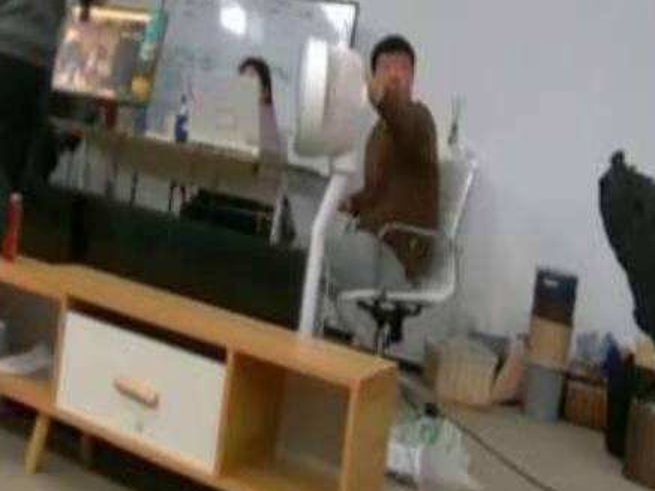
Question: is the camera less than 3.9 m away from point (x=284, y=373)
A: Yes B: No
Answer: A

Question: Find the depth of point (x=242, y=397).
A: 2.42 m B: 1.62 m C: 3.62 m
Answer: B

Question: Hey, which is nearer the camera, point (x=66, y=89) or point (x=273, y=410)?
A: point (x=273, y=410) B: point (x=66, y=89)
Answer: A

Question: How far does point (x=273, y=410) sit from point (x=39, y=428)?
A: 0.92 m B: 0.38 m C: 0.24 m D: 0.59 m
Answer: D

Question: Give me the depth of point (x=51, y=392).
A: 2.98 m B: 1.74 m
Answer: B

